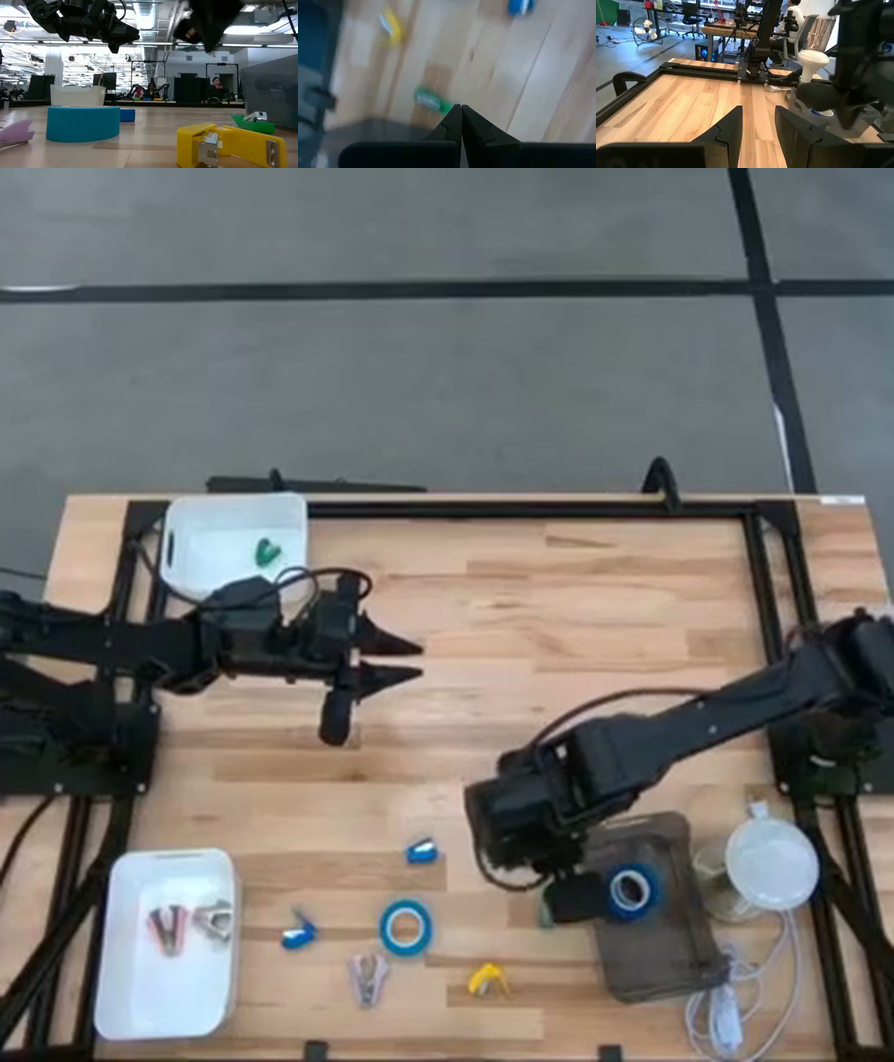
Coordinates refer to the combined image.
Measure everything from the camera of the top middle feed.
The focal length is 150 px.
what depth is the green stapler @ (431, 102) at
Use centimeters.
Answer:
around 20.5 centimeters
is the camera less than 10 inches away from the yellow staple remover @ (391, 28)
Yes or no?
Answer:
yes
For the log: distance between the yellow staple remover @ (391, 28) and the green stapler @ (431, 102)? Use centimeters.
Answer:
around 11.1 centimeters
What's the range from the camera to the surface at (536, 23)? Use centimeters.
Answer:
around 18.3 centimeters
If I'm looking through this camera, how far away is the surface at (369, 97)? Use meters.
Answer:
around 0.235 meters
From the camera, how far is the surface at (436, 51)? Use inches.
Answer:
around 8.2 inches
